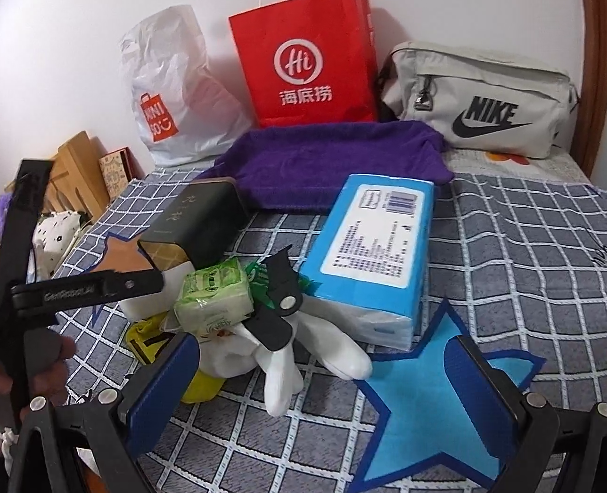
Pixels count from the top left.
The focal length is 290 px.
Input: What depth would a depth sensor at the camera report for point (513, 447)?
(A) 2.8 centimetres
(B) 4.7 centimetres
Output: B
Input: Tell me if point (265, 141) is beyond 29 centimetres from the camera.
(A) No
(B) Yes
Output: B
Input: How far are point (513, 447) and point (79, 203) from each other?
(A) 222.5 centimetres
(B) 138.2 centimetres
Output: B
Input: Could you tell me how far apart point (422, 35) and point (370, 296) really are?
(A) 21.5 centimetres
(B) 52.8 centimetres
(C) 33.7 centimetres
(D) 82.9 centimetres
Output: B
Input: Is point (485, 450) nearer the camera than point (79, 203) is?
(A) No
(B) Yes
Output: B
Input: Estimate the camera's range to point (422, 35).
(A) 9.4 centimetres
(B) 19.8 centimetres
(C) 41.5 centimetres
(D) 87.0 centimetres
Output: C
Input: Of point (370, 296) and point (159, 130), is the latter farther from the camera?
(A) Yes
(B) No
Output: A
